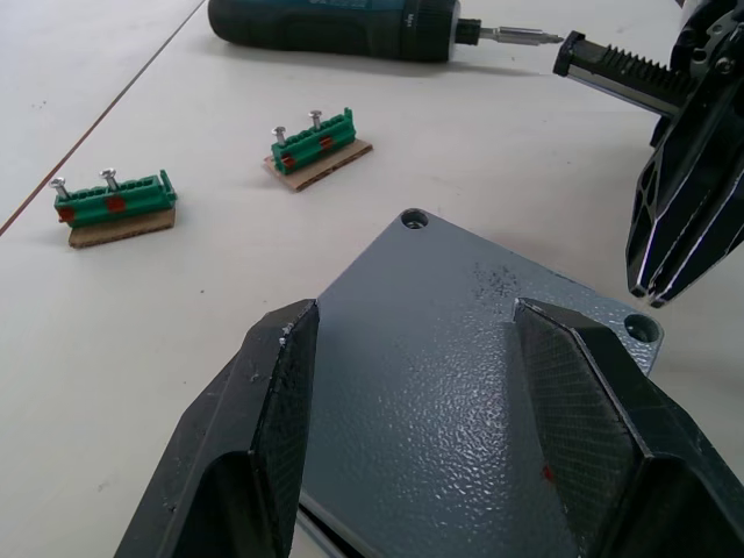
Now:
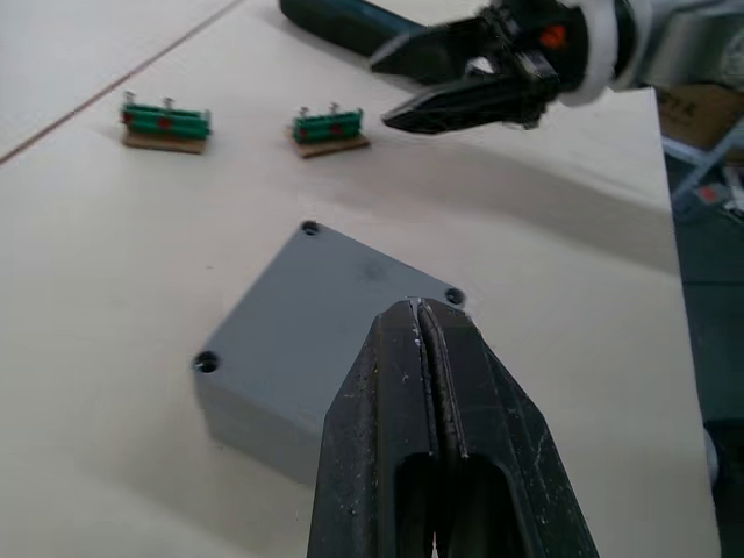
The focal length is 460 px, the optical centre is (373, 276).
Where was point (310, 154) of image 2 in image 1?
[304, 182]
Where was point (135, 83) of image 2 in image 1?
[66, 168]
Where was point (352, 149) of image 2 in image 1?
[352, 160]
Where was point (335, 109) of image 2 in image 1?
[318, 118]
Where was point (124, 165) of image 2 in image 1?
[82, 272]
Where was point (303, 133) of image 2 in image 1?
[289, 159]
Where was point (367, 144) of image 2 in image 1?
[369, 148]
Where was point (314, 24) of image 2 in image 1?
[259, 36]
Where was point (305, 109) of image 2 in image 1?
[281, 130]
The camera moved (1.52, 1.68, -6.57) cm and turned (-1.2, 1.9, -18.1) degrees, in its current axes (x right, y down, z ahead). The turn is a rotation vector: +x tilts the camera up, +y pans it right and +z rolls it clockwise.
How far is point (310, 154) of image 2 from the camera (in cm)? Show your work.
Same point in image 1: (304, 182)
Lens distortion: small
Without the rotation = (304, 182) rotated by (1.2, -1.9, 18.1) degrees = (323, 152)
Shift in x = 323 - 310 = 13 px
Pixels from centre = 323 - 373 = -50 px
Depth = (focal length * move right - pixels from centre * move ahead) / shift = (460 * 1.52 - (-50) * (-6.57)) / 13 = (699.2 - 328.5) / 13 = 370.7 / 13 = 28.5 cm
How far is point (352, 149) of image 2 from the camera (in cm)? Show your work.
Same point in image 1: (352, 160)
Lens distortion: small
Without the rotation = (352, 160) rotated by (1.2, -1.9, 18.1) degrees = (376, 147)
Shift in x = 376 - 352 = 24 px
Pixels from centre = 376 - 373 = 3 px
Depth = (focal length * move right - pixels from centre * move ahead) / shift = (460 * 1.52 - 3 * (-6.57)) / 24 = (699.2 - (-19.71)) / 24 = 718.91 / 24 = 30.0 cm
